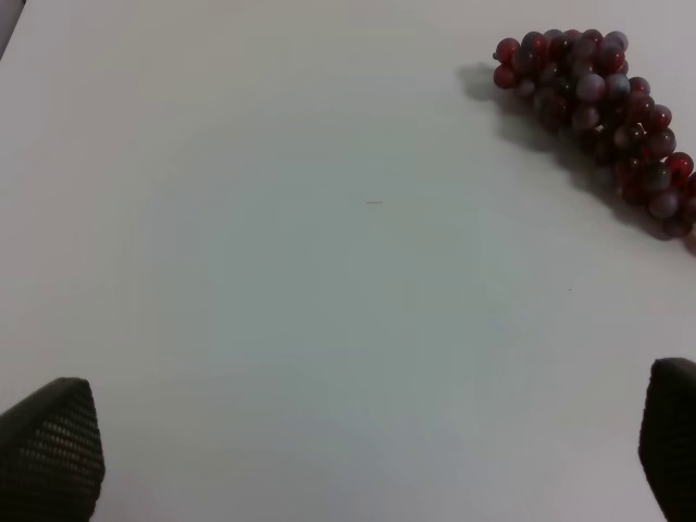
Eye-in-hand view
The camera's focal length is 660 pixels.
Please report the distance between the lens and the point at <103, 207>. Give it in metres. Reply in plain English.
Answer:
From where the picture was taken, the point at <103, 207> is about 0.445 meters away.
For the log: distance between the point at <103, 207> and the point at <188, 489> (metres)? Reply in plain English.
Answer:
A string stretched from the point at <103, 207> to the point at <188, 489> would measure 0.200 meters.
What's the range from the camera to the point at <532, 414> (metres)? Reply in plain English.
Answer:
As far as I can tell, the point at <532, 414> is 0.378 meters from the camera.
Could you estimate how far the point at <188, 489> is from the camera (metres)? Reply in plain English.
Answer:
Relative to the camera, the point at <188, 489> sits at a depth of 0.348 meters.
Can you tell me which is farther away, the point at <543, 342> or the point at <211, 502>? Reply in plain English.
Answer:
Out of the point at <543, 342> and the point at <211, 502>, the one further from the camera is the point at <543, 342>.
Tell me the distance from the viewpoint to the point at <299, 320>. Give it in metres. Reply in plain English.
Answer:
The z-distance from the camera to the point at <299, 320> is 0.405 meters.
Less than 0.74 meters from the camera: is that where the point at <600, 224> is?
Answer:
yep
